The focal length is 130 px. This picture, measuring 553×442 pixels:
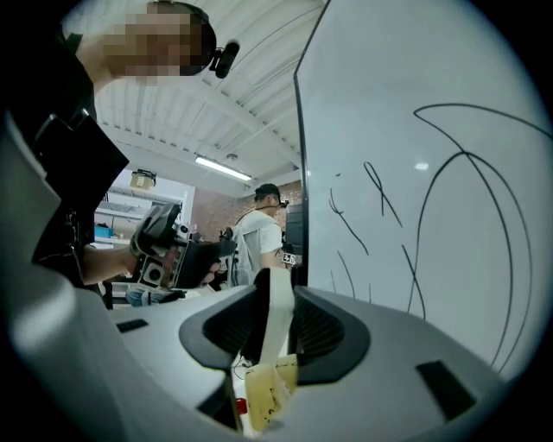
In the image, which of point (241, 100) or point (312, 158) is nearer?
point (312, 158)

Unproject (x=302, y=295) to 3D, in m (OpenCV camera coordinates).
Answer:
(0.021, 0.057, 0.089)

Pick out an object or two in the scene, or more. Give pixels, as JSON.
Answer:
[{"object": "eraser", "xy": [275, 297]}]

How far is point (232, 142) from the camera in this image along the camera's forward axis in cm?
218.7

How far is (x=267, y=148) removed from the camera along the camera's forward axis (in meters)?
2.364

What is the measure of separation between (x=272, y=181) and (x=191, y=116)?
7.393ft

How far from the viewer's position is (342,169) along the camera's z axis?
13.4 cm

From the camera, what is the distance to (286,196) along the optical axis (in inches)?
116.56

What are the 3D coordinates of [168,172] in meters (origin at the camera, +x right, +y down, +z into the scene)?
(-2.415, -1.083, 2.387)

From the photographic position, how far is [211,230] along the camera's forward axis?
4.971 metres

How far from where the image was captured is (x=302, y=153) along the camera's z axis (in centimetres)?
23.8

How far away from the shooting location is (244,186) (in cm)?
401.9

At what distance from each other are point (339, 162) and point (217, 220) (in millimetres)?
5214

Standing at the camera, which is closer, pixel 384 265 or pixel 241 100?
pixel 384 265

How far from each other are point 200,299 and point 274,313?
5.9cm

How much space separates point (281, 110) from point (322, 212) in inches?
80.61

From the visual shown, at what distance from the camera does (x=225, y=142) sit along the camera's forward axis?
2146 mm

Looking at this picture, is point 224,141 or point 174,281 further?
point 224,141
